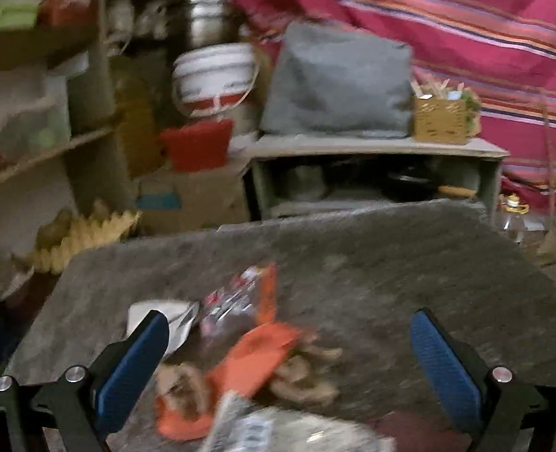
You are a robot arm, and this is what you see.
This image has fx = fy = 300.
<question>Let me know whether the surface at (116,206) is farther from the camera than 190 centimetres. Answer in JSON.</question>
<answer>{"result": false}</answer>
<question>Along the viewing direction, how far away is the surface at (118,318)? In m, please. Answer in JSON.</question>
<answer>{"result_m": 0.310}</answer>
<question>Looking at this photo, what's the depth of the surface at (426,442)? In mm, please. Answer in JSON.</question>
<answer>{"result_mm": 146}</answer>
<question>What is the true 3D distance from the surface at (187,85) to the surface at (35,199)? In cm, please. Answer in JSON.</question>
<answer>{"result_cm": 61.6}</answer>
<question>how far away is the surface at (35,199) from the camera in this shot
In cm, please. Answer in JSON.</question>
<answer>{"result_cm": 64.7}</answer>
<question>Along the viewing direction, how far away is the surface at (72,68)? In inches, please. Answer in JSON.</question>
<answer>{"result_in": 23.6}</answer>
